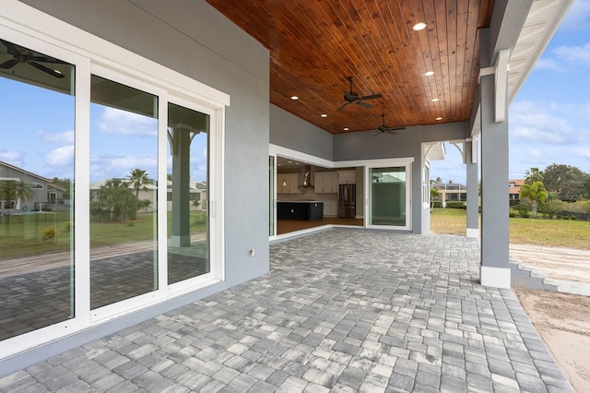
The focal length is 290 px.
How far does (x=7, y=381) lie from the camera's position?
1.68 m

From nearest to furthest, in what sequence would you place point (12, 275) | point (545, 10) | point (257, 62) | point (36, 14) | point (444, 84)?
1. point (36, 14)
2. point (12, 275)
3. point (545, 10)
4. point (257, 62)
5. point (444, 84)

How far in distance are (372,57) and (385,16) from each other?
3.57ft

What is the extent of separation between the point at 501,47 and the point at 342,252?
4111mm

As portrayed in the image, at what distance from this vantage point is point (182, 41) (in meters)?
2.93

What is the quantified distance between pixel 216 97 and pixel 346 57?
2.36 m

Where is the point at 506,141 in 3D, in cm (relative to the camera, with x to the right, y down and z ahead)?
(269, -70, 366)

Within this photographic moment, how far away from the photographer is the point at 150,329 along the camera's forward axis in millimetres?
2395

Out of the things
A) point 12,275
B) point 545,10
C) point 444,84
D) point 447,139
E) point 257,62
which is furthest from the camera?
point 447,139

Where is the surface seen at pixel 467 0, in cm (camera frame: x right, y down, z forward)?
(193, -219, 321)

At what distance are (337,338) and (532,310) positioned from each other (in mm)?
2814

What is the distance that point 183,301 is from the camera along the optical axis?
2936mm

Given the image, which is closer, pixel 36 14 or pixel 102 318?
pixel 36 14

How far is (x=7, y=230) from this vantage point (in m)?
2.14

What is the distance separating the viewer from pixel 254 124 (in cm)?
403

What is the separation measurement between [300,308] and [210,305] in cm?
93

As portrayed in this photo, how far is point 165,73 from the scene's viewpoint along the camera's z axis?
2754 mm

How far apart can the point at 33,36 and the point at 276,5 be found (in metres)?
2.33

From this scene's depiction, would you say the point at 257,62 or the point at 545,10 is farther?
the point at 257,62

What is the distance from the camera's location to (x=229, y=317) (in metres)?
2.64

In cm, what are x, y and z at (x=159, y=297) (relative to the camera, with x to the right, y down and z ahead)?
(-130, 97, 277)

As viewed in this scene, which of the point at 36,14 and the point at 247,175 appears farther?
the point at 247,175

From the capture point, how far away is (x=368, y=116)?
7.94m
